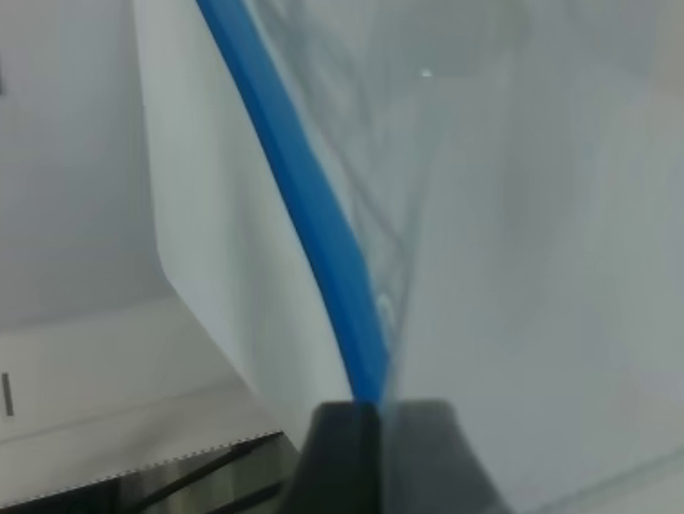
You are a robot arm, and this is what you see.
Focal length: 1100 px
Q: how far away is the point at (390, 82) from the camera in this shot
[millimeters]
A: Roughly 435 millimeters.
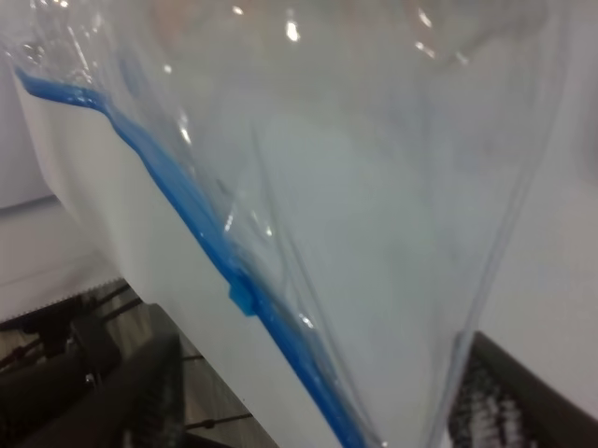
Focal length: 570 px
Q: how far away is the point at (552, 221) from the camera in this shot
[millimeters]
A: Roughly 150 millimeters.
